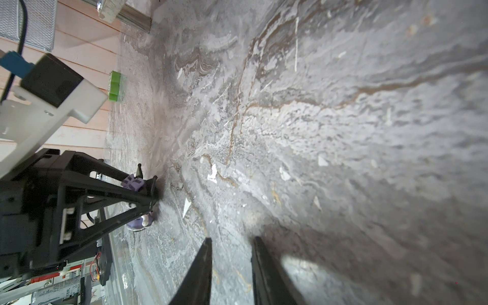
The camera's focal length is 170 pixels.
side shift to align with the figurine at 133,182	left: 0.105 m
